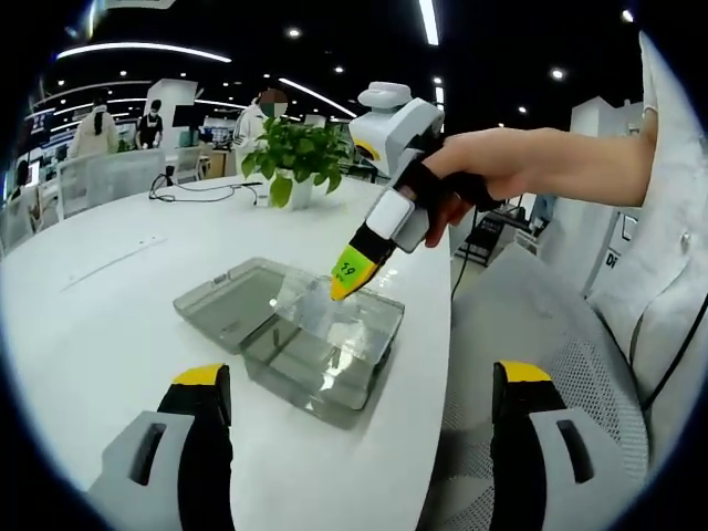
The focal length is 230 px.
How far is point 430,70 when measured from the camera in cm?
277.3

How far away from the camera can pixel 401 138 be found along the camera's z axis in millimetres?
158

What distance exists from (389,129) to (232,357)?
0.26 metres

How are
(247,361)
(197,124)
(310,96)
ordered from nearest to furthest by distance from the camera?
(247,361)
(197,124)
(310,96)

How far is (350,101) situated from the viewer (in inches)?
172.19

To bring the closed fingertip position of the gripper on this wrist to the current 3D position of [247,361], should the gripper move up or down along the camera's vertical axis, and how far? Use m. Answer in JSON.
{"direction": "down", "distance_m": 0.024}

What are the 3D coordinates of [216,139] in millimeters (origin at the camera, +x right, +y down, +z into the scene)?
(-3151, -2727, 3879)

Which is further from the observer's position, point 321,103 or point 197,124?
point 321,103

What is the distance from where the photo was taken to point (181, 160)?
1924mm

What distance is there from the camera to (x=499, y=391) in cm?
7.7

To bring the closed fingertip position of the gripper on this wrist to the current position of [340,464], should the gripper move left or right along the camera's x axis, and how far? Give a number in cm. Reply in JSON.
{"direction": "left", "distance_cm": 1.9}

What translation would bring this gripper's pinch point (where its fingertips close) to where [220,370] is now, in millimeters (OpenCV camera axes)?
(-65, -12, -34)

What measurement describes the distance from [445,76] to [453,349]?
437.5 centimetres

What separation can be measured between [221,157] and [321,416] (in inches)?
194.41

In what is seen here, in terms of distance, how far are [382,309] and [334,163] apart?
531mm

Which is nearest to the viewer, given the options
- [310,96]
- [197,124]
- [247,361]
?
[247,361]

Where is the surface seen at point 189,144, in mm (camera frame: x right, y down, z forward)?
(-2512, -1768, 2422)

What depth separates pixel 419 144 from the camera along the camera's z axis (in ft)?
0.51

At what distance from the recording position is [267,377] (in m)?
0.17

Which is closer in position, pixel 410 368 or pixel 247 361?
pixel 247 361

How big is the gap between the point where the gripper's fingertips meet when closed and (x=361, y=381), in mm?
120

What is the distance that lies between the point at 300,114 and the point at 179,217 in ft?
18.14

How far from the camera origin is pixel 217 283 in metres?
0.26

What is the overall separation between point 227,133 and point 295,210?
5078 millimetres

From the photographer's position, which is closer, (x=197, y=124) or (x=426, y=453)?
(x=426, y=453)

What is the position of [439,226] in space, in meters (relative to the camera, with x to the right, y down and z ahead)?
(0.073, -0.034, 0.201)

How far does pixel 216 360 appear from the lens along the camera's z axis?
0.19 m
